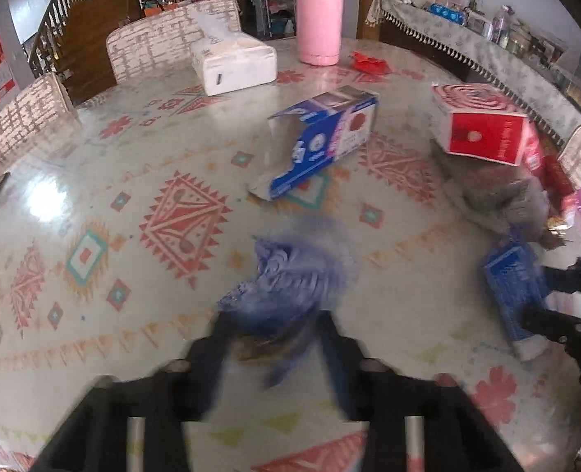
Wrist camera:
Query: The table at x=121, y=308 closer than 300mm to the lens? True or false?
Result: True.
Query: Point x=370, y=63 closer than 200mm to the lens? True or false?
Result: False.
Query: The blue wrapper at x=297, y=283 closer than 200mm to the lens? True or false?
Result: True.
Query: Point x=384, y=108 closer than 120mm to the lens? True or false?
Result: False.
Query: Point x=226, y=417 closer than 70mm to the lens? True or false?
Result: False.
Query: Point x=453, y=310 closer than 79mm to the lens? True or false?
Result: False.
